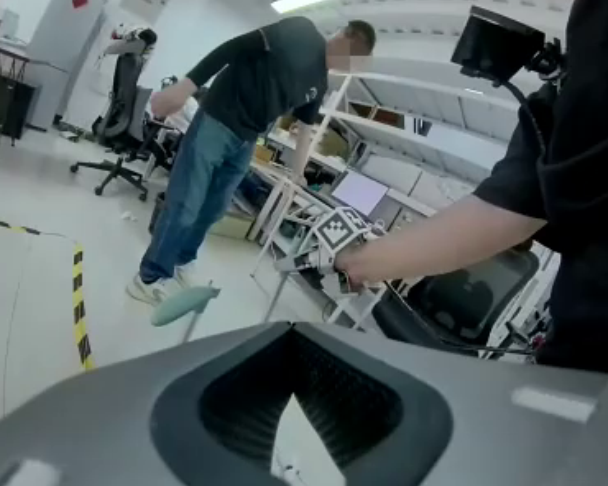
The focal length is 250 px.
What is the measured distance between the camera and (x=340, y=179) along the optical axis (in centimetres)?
170.0

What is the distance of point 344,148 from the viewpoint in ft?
8.131

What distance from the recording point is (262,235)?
2.525m

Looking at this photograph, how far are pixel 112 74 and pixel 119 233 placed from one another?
2.434m

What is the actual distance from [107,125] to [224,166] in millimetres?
1267

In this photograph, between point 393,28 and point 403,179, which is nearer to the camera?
point 393,28

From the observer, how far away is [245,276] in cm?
182.4

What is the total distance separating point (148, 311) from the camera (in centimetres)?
104.2

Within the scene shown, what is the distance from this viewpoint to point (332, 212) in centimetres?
46.1

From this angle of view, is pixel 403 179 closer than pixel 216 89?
No

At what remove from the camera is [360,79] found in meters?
2.104

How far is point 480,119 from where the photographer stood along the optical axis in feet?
5.375

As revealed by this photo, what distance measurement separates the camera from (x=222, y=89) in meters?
0.859

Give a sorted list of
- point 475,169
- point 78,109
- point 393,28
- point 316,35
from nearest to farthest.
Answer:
point 316,35
point 475,169
point 78,109
point 393,28

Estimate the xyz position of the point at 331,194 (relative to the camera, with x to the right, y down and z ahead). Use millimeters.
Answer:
(190, -332, 1684)

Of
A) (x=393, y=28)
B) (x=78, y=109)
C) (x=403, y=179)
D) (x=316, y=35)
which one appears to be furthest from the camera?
(x=403, y=179)

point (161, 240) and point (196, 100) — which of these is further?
point (196, 100)

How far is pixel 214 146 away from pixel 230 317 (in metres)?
0.916

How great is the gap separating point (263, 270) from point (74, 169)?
6.113 ft

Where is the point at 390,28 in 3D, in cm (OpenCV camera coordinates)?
(119.6, -275.5, 245.9)

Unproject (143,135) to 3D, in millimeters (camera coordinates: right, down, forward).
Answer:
(-1264, -821, 1606)

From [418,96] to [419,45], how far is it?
1220 mm

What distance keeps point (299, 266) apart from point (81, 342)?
897 millimetres
